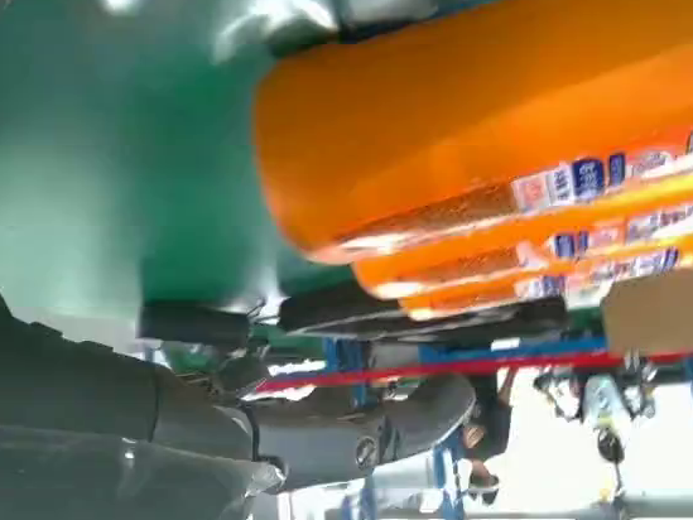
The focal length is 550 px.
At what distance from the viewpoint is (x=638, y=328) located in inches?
30.28

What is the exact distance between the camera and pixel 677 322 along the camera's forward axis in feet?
2.463

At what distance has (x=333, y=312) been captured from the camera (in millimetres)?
614

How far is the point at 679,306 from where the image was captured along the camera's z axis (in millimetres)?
752
